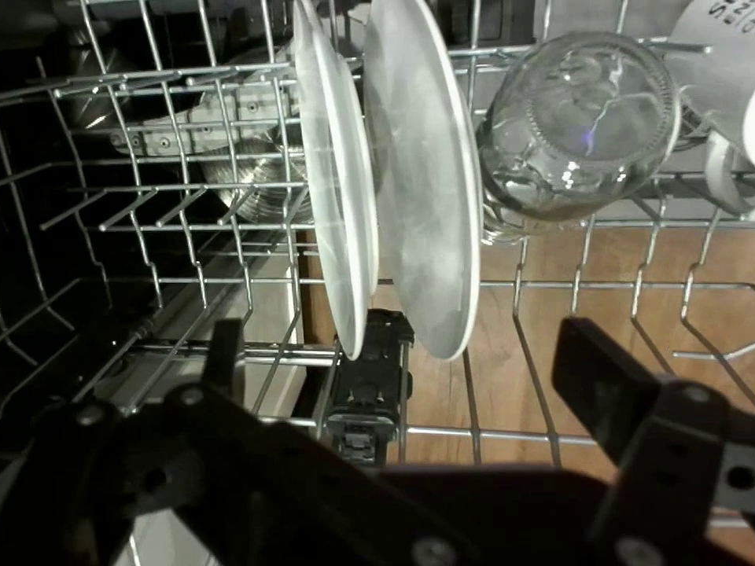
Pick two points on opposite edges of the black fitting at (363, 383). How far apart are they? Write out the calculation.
True size ≈ 5.4 cm
Endpoints: (330, 374), (408, 396)
Apparent size = √((408 − 330)² + (396 − 374)²) = 81 px
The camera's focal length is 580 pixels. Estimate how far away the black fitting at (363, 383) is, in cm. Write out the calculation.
Distance from the camera = focal length × true size ÷ apparent size = 580 × 5.4 ÷ 81 = 38.7 cm
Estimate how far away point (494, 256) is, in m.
0.44
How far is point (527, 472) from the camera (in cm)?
9.6
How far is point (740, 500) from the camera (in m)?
0.12
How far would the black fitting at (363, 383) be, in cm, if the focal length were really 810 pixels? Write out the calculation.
Distance from the camera = focal length × true size ÷ apparent size = 810 × 5.4 ÷ 81 = 54.0 cm
